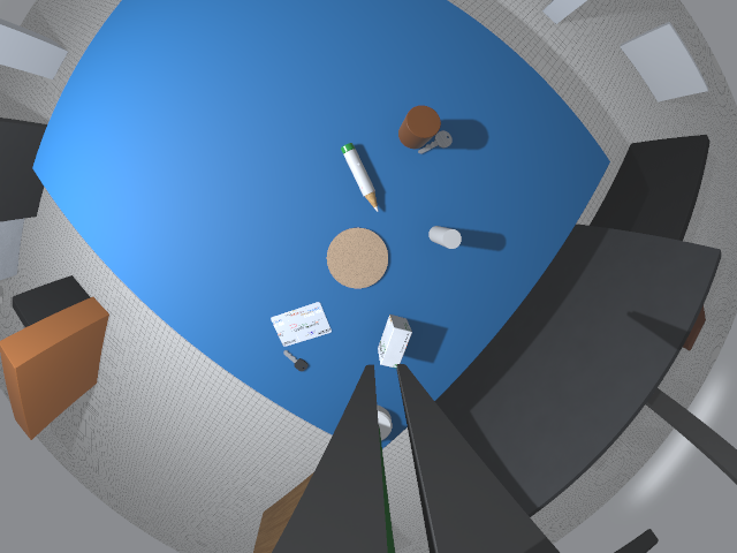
you're the gripper. is the key @ (439, 141) less than 20 cm from your fingertips? True or false?
False.

you're the gripper. is the marker less than 14 cm from your fingertips? True or false?
False.

you're the gripper. is the coaster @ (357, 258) less than 19 cm from your fingertips? True or false?
False.

you're the gripper. is the cylinder @ (445, 236) less than 10 cm from your fingertips? True or false?
False.

you're the gripper. is the cylinder @ (419, 127) less than 22 cm from your fingertips? True or false?
False.

you're the gripper. is the box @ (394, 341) less than 57 cm from your fingertips? True or false?
True.

Give the lateral move that would center the gripper on the surface at (481, 192). (in cm)
My estimate is 17.0 cm to the right.

Along the line the hand is pointing, how far ahead of the fingertips does the card lie, in cm?
Something like 28.9 cm.

